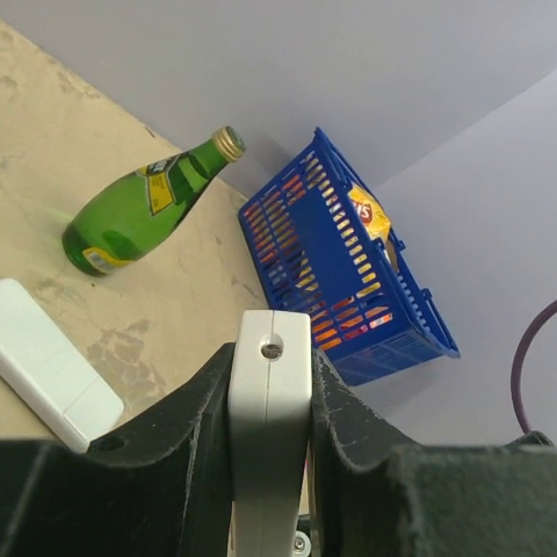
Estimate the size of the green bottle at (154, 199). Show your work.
Physical size ~ 18.9 cm
Opposite edges: (71, 262), (238, 136)
Apparent size = sqrt((238 - 71)**2 + (262 - 136)**2) = 209 px
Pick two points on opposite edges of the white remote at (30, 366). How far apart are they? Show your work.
Physical size ~ 5.0 cm
Opposite edges: (11, 385), (64, 336)
Apparent size = sqrt((64 - 11)**2 + (385 - 336)**2) = 72 px
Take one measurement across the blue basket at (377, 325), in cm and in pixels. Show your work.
Physical size ~ 39.4 cm
Opposite edges: (273, 178), (398, 369)
Apparent size = sqrt((398 - 273)**2 + (369 - 178)**2) = 228 px
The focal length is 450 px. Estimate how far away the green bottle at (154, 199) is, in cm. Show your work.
Depth = focal length * physical size / apparent size = 450 * 18.9 / 209 = 40.7 cm
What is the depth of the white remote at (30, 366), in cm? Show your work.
Depth = focal length * physical size / apparent size = 450 * 5.0 / 72 = 31.2 cm
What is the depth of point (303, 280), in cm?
70.6
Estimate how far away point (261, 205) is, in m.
0.791
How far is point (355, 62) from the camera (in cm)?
72.6
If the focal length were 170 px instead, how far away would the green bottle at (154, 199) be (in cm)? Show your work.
Depth = focal length * physical size / apparent size = 170 * 18.9 / 209 = 15.4 cm
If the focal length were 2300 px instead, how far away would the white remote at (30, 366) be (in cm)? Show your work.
Depth = focal length * physical size / apparent size = 2300 * 5.0 / 72 = 159.7 cm
